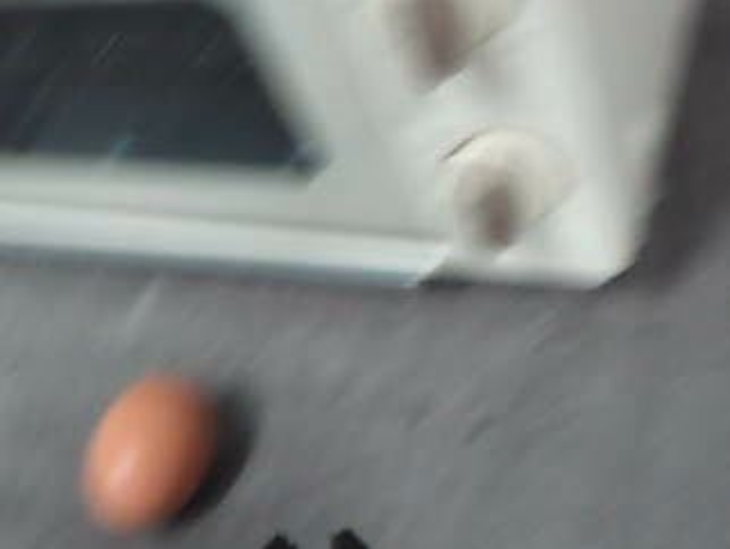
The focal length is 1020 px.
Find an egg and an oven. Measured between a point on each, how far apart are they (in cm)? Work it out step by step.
Egg: at (153, 452), depth ≈ 35.9 cm
Oven: at (243, 26), depth ≈ 31.4 cm
Offset across the image ≈ 14.1 cm
Depth offset = 35.9 - 31.4 = 4.5 cm
Total distance = √(offset across the image² + depth offset²) = √(14.1² + 4.5²) = 14.8 cm
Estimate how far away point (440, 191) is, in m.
0.342
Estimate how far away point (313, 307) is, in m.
0.424
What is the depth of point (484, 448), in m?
0.358
